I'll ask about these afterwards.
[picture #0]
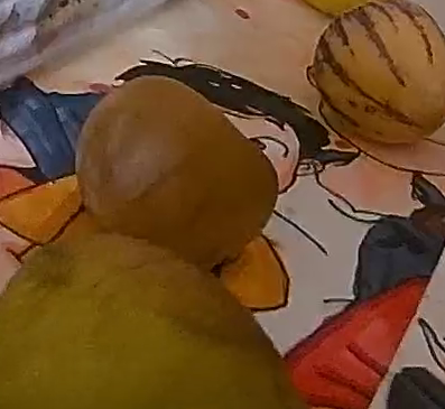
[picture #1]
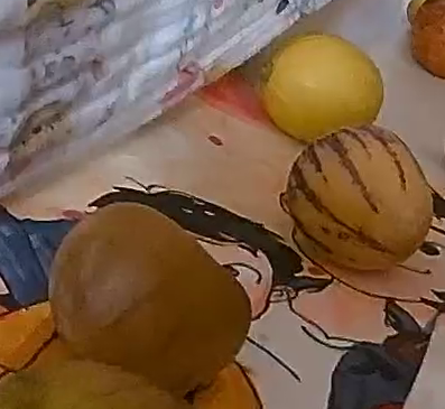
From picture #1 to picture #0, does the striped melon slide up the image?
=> yes
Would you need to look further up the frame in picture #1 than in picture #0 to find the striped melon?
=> no
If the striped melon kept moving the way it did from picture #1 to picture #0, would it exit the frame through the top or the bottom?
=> the top
